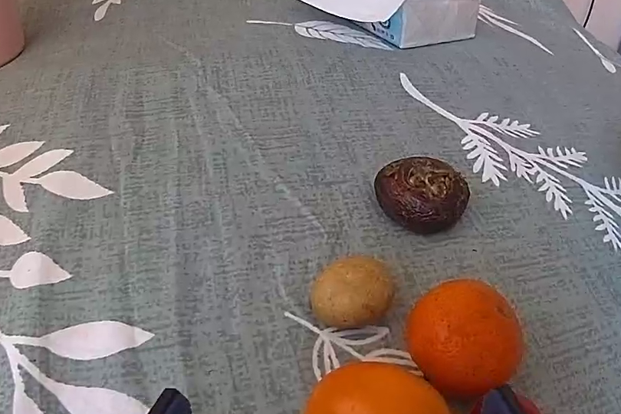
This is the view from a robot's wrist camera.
Grasp planning: width of the dark wrinkled passion fruit at pixel column 419, row 192 in mm?

40

Could you work out the distance between the dark wrinkled passion fruit at pixel column 419, row 192 and the tissue box at pixel column 441, row 13 in mm?

207

Which is closer to the camera if you compare the tissue box and the dark wrinkled passion fruit at pixel column 419, row 192?

dark wrinkled passion fruit

